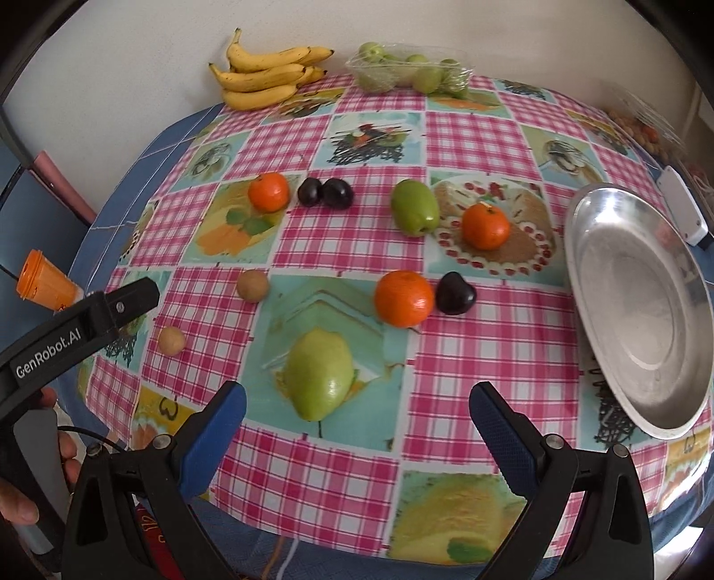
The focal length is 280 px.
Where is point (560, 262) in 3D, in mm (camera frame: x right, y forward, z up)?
(166, 175, 36)

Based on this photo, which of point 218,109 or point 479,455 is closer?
point 479,455

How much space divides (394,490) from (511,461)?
0.314ft

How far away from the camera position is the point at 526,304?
0.551ft

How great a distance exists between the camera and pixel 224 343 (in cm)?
19.8

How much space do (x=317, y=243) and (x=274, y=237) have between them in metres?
0.044

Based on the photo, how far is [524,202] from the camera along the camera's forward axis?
201 millimetres

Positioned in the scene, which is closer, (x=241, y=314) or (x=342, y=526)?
(x=342, y=526)

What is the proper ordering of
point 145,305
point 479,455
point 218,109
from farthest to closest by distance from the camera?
point 218,109 > point 479,455 > point 145,305

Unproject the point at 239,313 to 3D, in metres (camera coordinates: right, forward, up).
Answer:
(-0.094, 0.207, -0.005)

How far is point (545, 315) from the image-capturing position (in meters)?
0.162

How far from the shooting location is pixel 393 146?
25.8cm

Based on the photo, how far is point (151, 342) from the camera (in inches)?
8.38

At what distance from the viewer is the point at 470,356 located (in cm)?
16.3

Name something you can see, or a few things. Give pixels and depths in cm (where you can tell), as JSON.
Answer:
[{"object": "large green fruit", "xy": [319, 379], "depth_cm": 14.2}, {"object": "dark plum", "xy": [454, 294], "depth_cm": 16.2}, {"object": "orange", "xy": [404, 297], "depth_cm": 15.5}, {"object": "steel dish", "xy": [643, 307]}]

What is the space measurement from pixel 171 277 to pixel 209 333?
9.8 cm

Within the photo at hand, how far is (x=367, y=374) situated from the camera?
0.560 ft

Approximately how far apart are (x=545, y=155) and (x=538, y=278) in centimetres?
17.8
